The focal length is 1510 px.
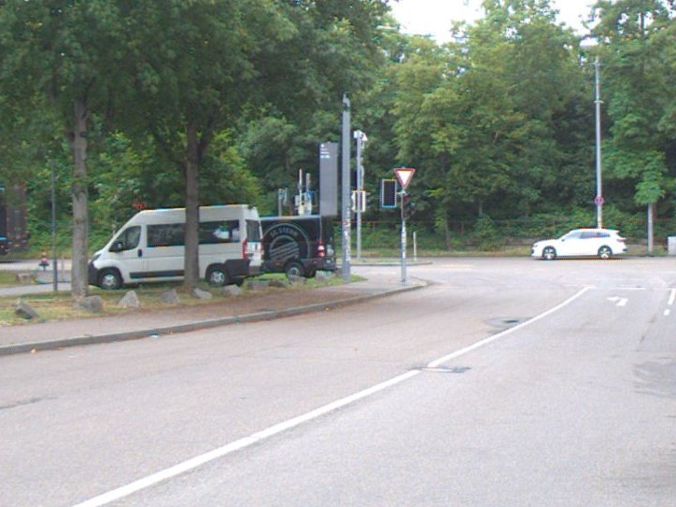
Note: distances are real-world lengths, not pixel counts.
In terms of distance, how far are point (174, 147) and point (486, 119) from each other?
36.5 metres

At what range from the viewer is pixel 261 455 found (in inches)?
461

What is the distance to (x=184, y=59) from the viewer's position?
3697cm

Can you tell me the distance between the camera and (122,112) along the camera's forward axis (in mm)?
37147

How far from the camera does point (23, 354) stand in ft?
73.1

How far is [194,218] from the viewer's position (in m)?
42.8

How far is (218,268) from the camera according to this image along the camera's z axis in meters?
46.8

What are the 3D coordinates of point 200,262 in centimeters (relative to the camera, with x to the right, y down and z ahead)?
(-387, 25, 4300)

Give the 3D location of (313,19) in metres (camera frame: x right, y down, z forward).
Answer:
(-0.66, -6.08, 41.34)

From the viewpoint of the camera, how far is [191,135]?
42.7 m

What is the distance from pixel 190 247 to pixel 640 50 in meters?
42.3

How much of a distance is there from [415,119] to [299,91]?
37.2 metres

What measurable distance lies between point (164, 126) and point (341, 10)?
19.9 ft

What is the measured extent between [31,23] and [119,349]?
11.7 metres

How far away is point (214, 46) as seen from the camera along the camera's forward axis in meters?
35.1

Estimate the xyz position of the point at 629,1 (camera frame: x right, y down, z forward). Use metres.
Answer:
(15.46, -12.72, 79.10)

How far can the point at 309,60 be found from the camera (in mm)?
39830

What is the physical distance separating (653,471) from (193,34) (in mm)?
23816
